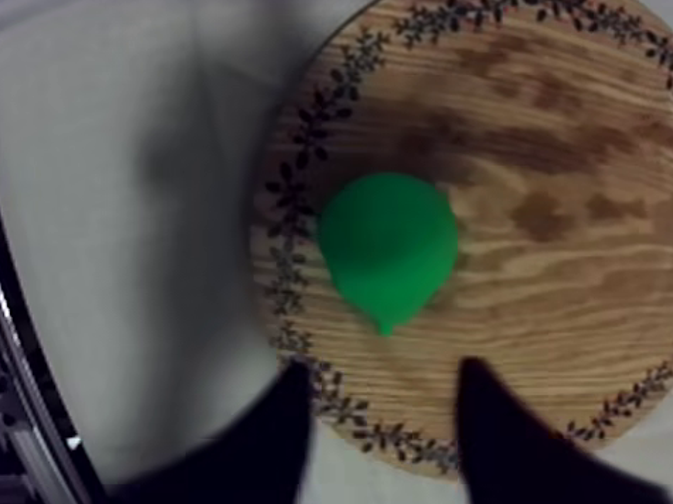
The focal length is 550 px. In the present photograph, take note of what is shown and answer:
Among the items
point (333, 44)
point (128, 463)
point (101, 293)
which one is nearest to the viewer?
point (333, 44)

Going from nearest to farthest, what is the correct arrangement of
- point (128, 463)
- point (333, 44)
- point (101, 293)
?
point (333, 44)
point (101, 293)
point (128, 463)

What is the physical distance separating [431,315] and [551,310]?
0.237 ft

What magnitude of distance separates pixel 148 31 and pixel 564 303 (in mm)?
270

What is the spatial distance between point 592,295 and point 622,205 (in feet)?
0.184

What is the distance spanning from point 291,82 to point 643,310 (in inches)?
9.74

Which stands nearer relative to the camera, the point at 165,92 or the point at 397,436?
the point at 165,92

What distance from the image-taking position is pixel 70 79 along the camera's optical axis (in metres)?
0.248

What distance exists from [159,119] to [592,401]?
0.983 ft

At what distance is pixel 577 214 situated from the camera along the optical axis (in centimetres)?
28.6

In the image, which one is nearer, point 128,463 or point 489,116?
point 489,116

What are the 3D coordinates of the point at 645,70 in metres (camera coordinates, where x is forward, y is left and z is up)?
(0.263, -0.172, 0.105)

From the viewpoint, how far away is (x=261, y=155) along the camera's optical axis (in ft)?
0.872

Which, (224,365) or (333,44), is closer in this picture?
(333,44)

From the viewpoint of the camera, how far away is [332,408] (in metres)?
0.293

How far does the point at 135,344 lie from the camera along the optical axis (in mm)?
286

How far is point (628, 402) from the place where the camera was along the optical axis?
31.1cm

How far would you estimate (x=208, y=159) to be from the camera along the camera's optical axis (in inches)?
10.42

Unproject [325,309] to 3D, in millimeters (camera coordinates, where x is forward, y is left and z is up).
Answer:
(281, 6, -29)

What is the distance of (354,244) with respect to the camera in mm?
232

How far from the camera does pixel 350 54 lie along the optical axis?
25.2cm

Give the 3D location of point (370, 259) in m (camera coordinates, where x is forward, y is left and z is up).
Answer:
(0.231, -0.014, -0.003)
